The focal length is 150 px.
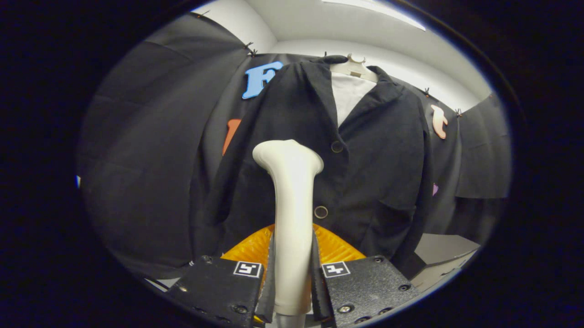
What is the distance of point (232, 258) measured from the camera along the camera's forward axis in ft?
0.242

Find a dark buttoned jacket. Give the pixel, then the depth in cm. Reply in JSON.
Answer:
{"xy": [378, 155], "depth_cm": 22.6}

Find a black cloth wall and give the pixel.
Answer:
[150,150]

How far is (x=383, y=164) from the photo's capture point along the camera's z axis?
22.1 cm

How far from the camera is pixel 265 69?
30.20 inches

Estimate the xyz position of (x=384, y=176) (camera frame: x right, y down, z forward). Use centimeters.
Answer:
(15.0, 1.9, 21.7)

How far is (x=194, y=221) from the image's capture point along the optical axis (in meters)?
0.686

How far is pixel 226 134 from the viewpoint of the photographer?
73.5 cm

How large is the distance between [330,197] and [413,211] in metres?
0.172

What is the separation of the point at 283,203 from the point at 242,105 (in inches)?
32.45

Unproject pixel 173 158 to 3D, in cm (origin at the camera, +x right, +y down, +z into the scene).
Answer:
(-60.4, -4.4, 53.2)

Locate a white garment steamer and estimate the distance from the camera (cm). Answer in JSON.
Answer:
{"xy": [292, 192], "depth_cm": 12.8}

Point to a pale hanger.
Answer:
[354,68]

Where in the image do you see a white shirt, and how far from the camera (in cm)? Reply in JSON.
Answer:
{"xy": [347, 95], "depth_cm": 26.6}

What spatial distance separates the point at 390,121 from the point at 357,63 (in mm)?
261

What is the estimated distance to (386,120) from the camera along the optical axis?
9.31 inches

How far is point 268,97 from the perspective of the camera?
294 millimetres

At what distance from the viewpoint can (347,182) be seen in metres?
0.223

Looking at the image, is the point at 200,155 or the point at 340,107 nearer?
the point at 340,107

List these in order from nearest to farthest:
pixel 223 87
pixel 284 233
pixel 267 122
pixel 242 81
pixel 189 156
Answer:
pixel 284 233 → pixel 267 122 → pixel 189 156 → pixel 223 87 → pixel 242 81

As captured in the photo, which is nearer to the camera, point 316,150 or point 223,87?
point 316,150

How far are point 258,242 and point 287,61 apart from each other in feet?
3.803
